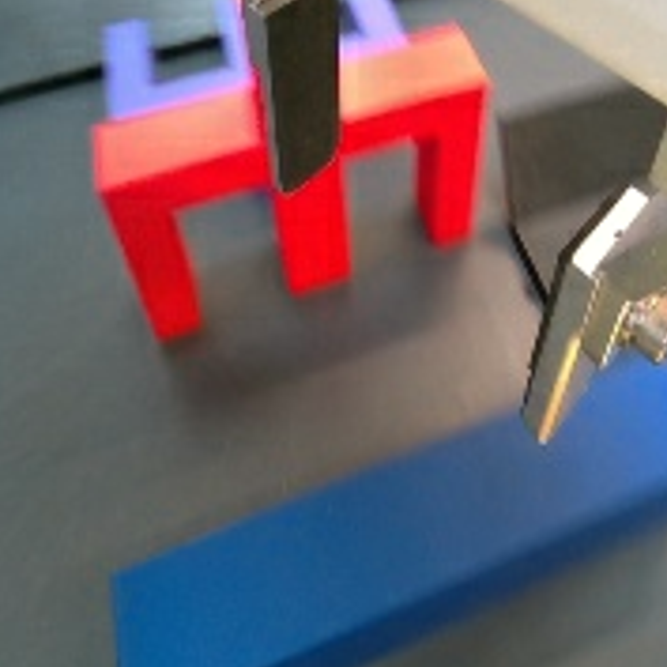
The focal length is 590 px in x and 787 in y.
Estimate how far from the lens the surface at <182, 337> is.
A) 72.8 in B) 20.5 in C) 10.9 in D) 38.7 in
C
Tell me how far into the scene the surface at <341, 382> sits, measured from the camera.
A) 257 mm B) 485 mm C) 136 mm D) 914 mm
A
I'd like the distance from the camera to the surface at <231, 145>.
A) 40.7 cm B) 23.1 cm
B
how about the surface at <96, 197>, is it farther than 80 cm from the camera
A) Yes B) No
B
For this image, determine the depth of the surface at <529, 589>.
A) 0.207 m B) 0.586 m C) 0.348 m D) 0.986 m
A
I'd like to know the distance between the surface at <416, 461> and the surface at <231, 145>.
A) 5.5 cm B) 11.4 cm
B
